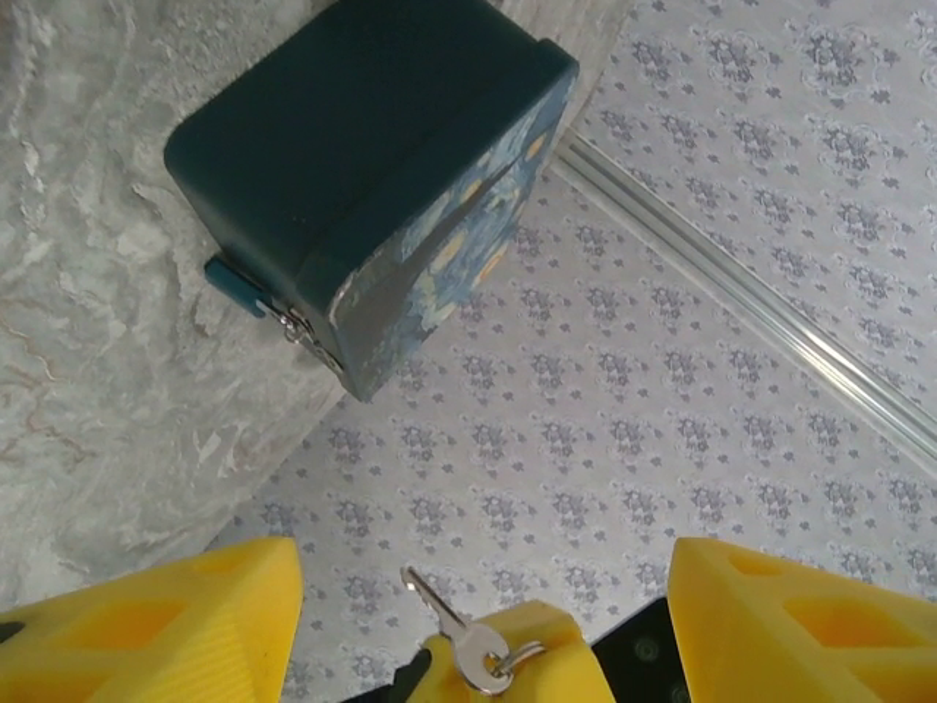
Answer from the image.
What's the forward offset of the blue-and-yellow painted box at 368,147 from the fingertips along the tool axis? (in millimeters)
Around 118 millimeters.
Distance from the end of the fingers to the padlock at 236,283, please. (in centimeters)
Around 19.1 centimeters.
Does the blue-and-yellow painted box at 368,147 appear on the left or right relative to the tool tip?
Left.
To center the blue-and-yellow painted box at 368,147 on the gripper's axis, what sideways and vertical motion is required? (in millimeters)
Left 36 millimeters; up 52 millimeters.
